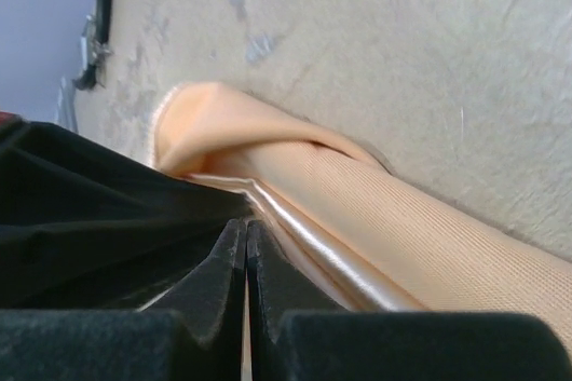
Estimate how far the cloth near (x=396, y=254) sits to the left or right of the gripper tips. Report lengths in inches.
=> Right by 1.4 inches.
